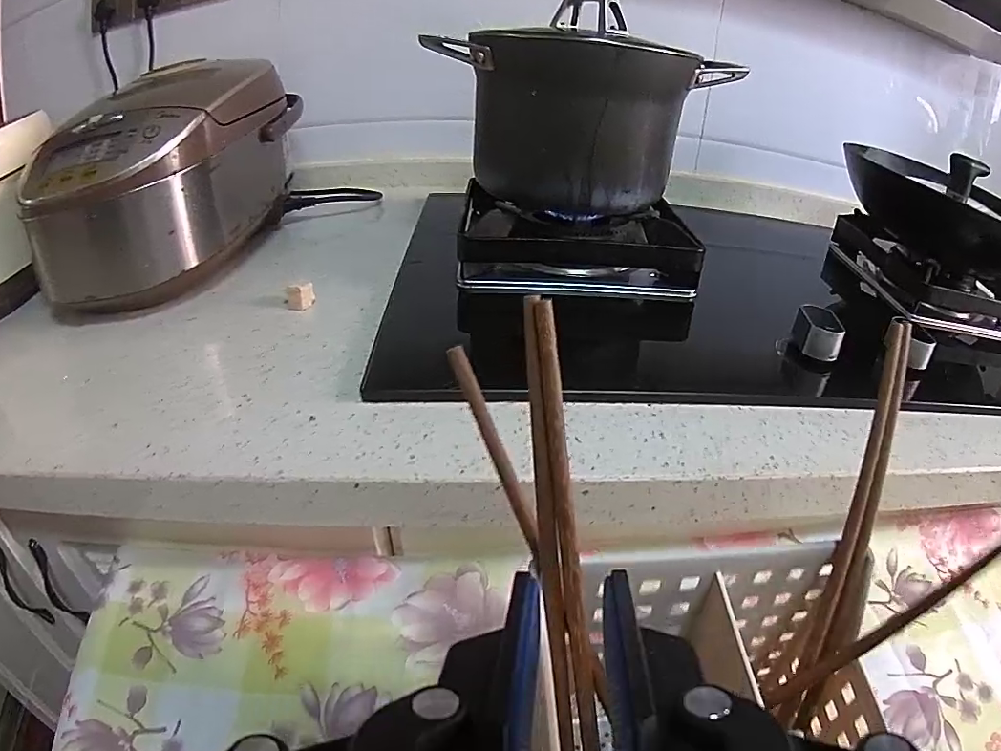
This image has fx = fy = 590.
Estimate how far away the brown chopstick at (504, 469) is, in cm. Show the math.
Real size: about 7.5 cm
Endpoints: (453, 348), (538, 547)
Apparent size = sqrt((538 - 453)^2 + (547 - 348)^2) = 216 px
Distance from the camera = focal length * real size / apparent size = 590 * 7.5 / 216 = 20.5 cm
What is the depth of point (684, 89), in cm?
43.1
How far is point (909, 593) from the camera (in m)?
0.40
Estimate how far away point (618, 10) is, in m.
0.40
